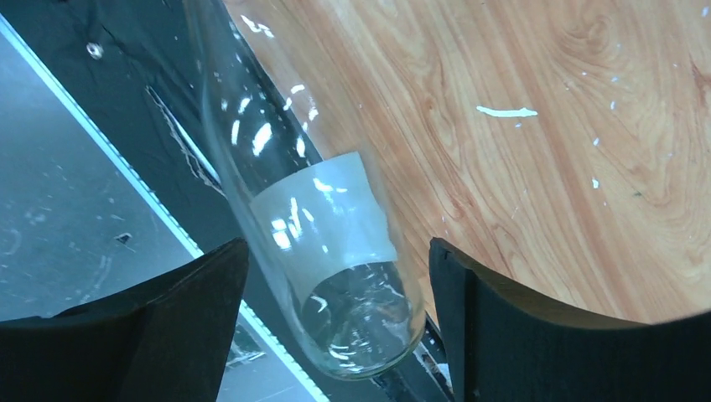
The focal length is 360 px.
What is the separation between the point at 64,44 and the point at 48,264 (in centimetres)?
19.2

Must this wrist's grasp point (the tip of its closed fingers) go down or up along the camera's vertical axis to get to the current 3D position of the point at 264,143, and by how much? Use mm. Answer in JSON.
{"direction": "up", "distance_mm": 56}

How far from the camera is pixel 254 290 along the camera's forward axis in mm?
288

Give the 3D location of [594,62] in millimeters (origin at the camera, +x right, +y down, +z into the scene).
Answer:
(131, -74, 193)

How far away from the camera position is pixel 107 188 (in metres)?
0.27

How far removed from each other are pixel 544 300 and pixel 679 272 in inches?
8.87

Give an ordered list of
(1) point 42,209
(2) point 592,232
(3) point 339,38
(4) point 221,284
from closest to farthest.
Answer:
(4) point 221,284, (3) point 339,38, (2) point 592,232, (1) point 42,209

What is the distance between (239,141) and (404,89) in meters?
0.11

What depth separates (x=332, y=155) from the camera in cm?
23.7

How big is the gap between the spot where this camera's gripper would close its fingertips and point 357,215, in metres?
0.09

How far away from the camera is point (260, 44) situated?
0.22 m

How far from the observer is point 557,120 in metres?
0.21

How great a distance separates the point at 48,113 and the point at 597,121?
14.14 inches

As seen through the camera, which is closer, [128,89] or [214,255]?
[214,255]

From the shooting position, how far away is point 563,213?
8.99 inches

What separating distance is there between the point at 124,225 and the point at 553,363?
308 mm

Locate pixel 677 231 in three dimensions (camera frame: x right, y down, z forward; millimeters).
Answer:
(203, 20, 222)

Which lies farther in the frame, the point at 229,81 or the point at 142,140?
the point at 142,140

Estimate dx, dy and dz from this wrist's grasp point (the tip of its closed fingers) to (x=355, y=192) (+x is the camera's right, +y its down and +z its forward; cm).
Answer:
(0.8, -2.4, 8.4)

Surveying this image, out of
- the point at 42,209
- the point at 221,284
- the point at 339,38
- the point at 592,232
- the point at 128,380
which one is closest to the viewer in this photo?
the point at 128,380

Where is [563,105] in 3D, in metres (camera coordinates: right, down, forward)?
(0.121, -0.053, 0.204)

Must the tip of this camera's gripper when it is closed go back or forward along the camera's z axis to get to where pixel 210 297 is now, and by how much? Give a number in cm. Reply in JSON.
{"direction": "back", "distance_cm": 4.1}

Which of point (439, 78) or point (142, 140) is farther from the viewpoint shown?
point (142, 140)

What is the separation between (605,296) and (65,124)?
398mm

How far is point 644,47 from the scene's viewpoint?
18.7 cm

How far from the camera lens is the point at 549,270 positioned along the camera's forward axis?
0.25 m

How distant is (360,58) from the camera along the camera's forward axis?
211 mm
